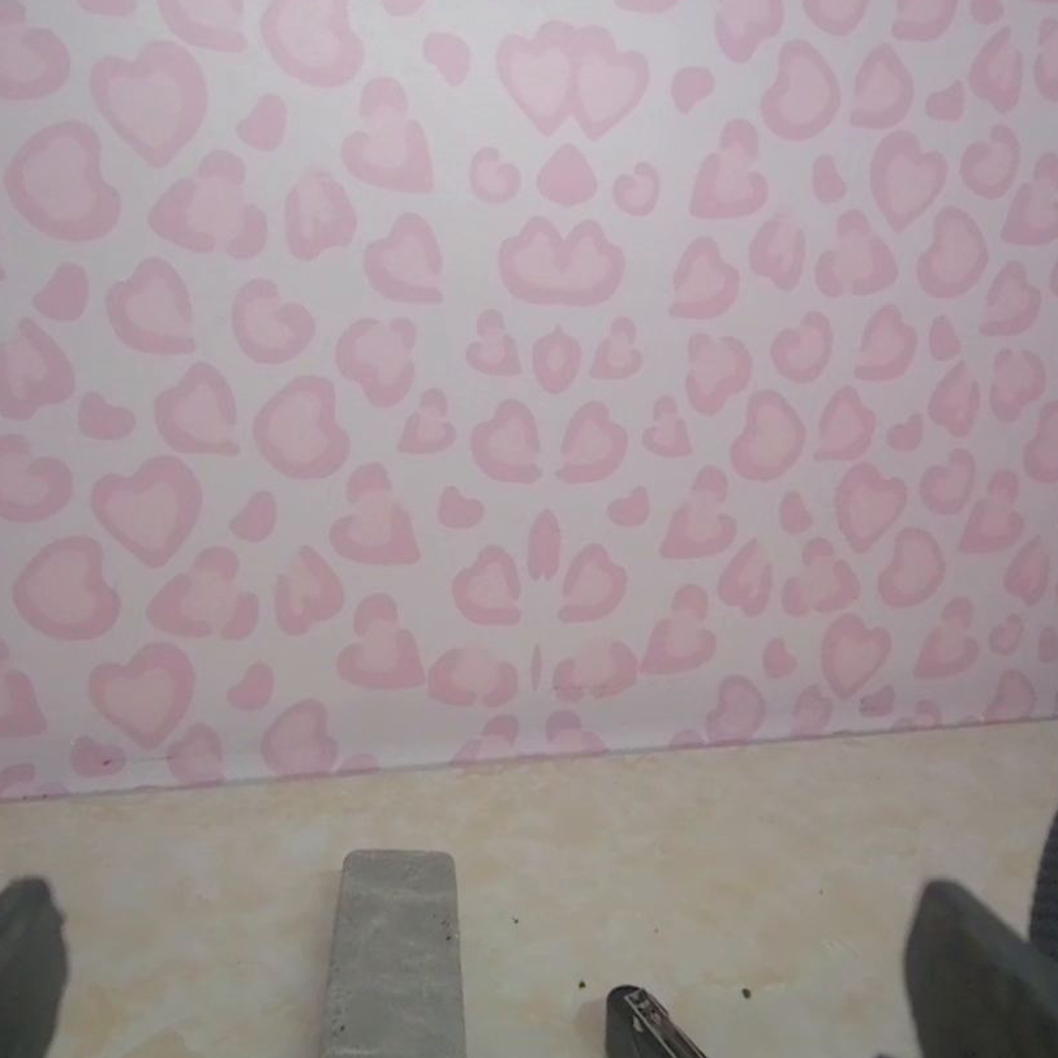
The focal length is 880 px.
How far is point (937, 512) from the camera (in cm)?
80.0
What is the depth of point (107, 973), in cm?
46.6
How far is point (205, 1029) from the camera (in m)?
0.436
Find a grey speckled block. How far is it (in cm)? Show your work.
Position in the image: (391, 1040)
Edge pixels: (323, 1009), (463, 1009)
Size in the image = 463 - 323 = 140 px
Physical size ≈ 6.5 cm
Distance = focal length * physical size / size in the image = 880 * 6.5 / 140 = 40.9 cm
